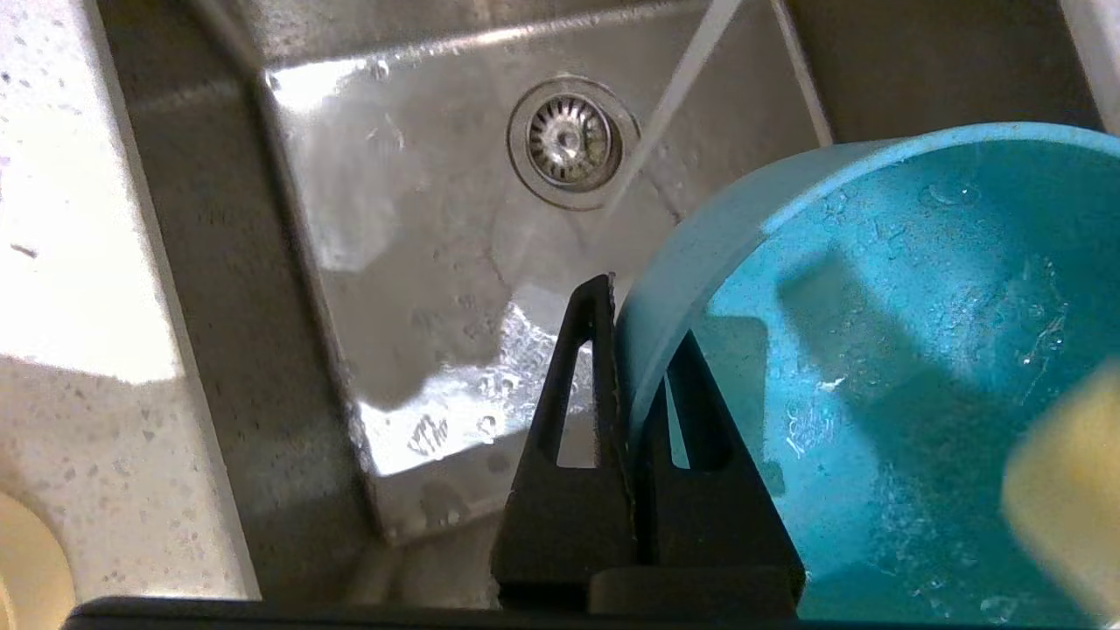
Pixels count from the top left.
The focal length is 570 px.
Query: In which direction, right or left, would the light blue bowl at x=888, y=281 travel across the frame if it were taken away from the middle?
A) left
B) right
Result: B
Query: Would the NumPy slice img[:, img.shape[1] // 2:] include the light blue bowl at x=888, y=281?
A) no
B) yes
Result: B
